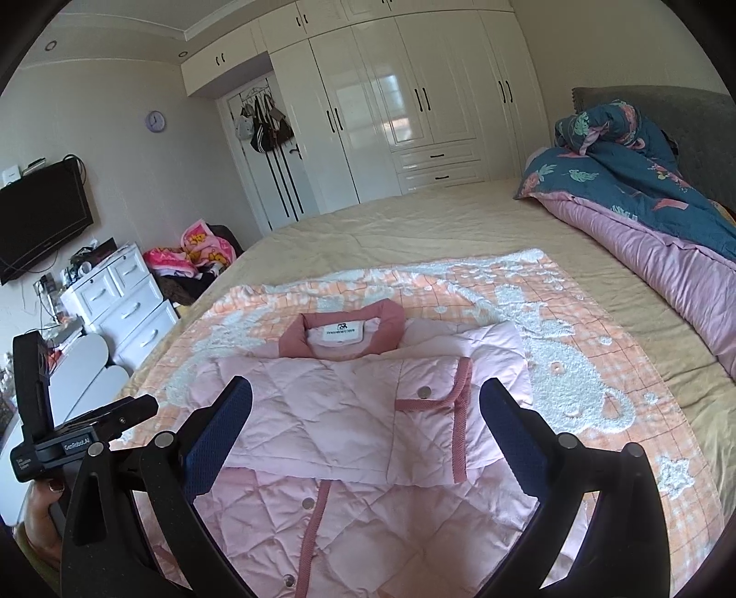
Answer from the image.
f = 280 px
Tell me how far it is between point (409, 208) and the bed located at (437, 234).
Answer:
46 cm
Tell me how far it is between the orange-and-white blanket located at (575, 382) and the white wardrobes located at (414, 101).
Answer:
256 cm
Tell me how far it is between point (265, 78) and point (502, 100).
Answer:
253 cm
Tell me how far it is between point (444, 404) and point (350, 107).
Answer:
262 cm
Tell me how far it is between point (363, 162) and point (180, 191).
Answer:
175 cm
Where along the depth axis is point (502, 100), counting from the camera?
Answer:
188 cm
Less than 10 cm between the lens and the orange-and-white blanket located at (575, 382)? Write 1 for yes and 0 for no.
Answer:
0
